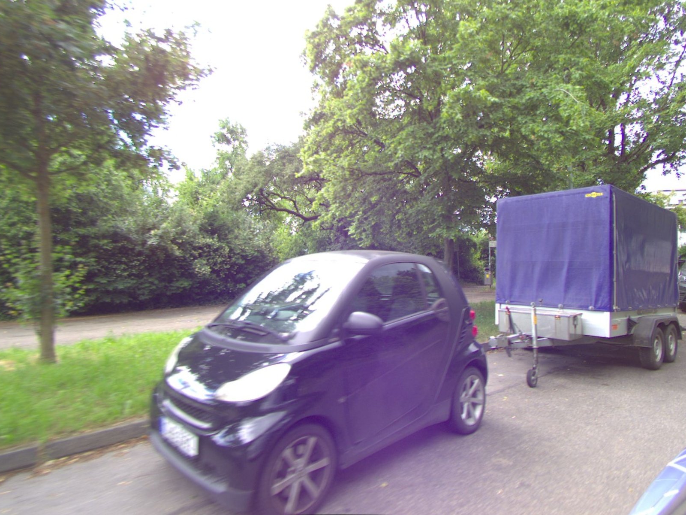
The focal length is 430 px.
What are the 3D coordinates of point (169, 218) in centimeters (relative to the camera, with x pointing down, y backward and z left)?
(-131, -1495, 610)

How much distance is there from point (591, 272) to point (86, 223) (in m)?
12.7

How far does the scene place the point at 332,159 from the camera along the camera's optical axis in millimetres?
9271

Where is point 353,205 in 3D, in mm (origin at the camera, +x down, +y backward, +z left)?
(-1492, -12629, -293)

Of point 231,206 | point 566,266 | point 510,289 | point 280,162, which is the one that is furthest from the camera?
point 231,206

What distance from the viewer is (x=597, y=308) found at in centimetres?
549

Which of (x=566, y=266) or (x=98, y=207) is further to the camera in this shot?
(x=98, y=207)

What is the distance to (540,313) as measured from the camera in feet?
18.2

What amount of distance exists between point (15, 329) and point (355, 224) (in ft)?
28.2

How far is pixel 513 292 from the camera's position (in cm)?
633

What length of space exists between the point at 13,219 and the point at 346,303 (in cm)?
1037

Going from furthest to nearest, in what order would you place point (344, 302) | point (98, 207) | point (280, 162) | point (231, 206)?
point (231, 206), point (280, 162), point (98, 207), point (344, 302)

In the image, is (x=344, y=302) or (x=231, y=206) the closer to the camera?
(x=344, y=302)

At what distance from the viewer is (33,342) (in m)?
7.83

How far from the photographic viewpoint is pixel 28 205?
11.2 metres

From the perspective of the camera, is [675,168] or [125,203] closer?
[125,203]

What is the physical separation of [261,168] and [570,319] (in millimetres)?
14945

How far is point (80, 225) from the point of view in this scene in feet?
39.4

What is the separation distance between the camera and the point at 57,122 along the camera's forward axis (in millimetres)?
4958

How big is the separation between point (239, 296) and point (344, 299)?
1.13 meters

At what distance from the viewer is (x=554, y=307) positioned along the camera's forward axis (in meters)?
5.81

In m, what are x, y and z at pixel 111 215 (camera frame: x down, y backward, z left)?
(-1.29, -13.60, 7.43)

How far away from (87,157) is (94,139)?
1.42 ft
